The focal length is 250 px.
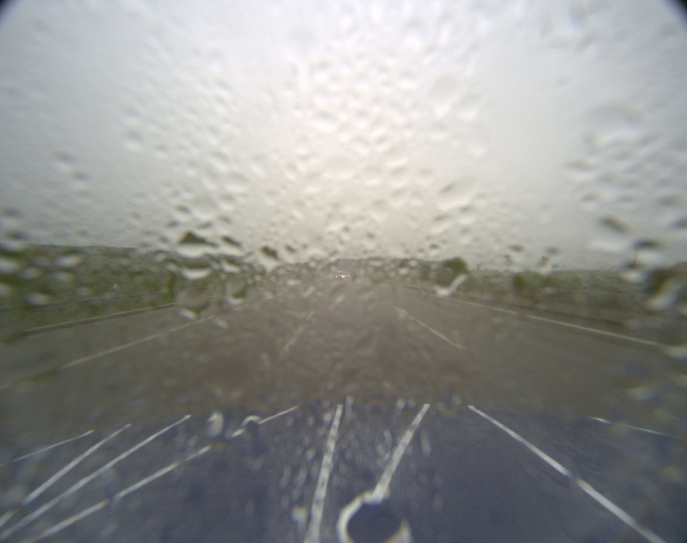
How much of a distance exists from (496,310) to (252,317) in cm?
988

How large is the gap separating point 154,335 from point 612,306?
1306 cm

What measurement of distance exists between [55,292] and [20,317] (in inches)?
200

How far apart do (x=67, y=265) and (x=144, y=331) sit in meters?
12.7

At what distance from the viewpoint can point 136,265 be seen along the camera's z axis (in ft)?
70.8

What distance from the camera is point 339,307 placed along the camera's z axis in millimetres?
12385

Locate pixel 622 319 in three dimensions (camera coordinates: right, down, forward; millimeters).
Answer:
(7160, 1231, 6596)

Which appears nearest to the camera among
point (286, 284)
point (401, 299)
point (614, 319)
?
point (614, 319)

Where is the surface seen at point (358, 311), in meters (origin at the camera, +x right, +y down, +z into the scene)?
(0.61, 1.75, 10.96)

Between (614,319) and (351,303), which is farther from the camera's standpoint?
(351,303)

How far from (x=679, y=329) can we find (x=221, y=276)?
3966 cm

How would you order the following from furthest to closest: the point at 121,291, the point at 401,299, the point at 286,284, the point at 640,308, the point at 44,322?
the point at 286,284 → the point at 121,291 → the point at 401,299 → the point at 44,322 → the point at 640,308

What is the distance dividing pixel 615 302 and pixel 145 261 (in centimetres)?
3334

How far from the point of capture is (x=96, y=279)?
16.1 m

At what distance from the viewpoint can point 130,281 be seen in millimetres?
18294

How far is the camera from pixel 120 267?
63.2 feet

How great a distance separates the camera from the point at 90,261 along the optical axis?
1782cm

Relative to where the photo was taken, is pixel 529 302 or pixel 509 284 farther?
pixel 509 284

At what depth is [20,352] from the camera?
6.17 metres

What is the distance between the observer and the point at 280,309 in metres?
12.3

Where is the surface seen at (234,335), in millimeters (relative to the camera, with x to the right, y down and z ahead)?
(-3118, 1832, 7211)

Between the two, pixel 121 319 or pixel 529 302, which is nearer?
pixel 529 302

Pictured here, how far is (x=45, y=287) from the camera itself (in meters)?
12.7
